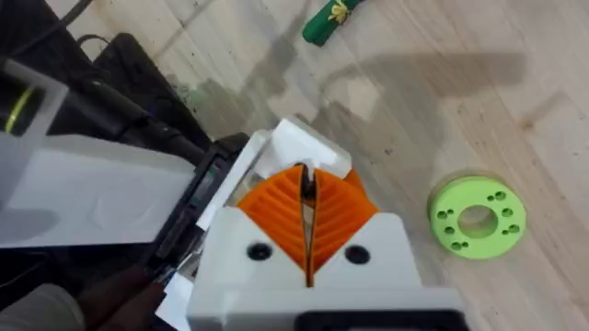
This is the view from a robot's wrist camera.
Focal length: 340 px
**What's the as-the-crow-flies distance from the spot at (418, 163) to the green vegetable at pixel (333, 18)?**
175mm

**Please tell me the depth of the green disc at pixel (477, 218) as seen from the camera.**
365mm

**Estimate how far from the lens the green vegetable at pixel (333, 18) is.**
330mm

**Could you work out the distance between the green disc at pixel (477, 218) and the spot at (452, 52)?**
177mm

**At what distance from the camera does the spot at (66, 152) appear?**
139mm

